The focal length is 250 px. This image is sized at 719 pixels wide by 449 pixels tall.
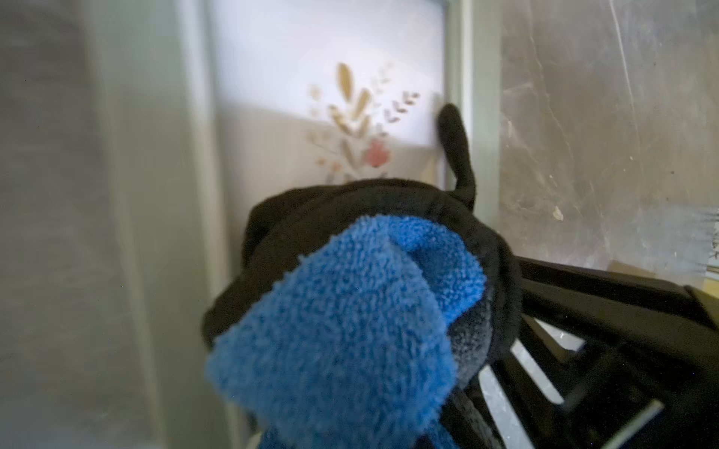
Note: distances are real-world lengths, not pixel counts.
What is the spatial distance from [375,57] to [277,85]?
43mm

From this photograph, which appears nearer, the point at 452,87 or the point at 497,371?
the point at 497,371

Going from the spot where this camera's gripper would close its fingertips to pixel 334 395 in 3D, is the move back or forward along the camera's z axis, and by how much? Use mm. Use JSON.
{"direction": "back", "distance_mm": 47}

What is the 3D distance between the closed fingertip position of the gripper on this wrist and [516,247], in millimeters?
131

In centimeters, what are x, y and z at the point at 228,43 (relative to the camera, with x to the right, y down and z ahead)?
(-4.2, -5.2, 8.0)

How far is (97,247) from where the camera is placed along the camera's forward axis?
0.244 feet

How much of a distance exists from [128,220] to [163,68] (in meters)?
0.044

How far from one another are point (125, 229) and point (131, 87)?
3.9 centimetres

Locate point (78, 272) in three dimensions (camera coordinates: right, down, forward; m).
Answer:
(-0.082, 0.015, 0.073)

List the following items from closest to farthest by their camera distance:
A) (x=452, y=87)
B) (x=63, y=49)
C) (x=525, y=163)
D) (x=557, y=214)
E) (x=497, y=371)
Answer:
(x=63, y=49) < (x=497, y=371) < (x=452, y=87) < (x=525, y=163) < (x=557, y=214)

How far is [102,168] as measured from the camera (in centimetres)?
7.3

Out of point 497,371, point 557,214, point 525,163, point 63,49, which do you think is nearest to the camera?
point 63,49

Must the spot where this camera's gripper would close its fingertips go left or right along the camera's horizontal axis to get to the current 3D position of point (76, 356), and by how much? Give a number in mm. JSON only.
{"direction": "left", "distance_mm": 84}

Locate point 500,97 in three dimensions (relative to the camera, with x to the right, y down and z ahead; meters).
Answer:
(0.081, -0.065, 0.144)

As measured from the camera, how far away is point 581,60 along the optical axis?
0.180m

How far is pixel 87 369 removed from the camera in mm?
76

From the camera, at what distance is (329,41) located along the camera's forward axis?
9.5 cm

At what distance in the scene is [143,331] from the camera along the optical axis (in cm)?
8.1

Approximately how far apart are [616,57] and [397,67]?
223 millimetres

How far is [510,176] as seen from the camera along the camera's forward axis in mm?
158

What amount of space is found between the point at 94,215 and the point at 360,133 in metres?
0.090

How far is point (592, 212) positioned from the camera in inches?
8.38

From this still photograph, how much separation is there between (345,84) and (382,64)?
2.0 cm

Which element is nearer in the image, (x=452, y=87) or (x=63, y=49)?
(x=63, y=49)

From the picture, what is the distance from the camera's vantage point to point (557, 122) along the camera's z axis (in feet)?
0.571

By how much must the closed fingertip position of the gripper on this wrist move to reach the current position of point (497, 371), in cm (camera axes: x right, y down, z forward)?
(5.7, 0.8, 0.8)

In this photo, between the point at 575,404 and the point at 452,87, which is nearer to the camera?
the point at 575,404
